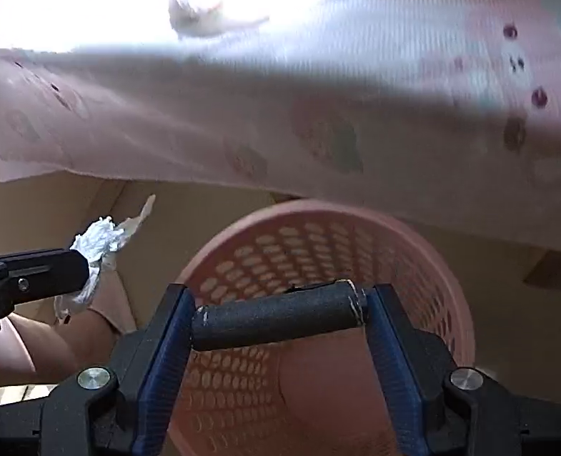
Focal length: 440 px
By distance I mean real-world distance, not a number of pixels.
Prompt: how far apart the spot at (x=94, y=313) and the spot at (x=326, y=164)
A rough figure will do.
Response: Straight line: 49 cm.

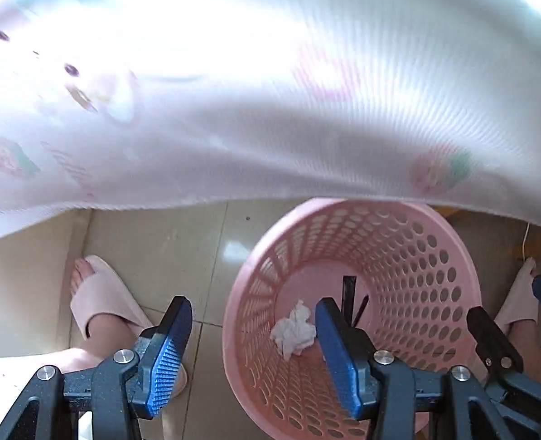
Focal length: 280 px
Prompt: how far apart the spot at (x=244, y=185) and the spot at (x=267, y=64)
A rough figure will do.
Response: Straight line: 7 cm.

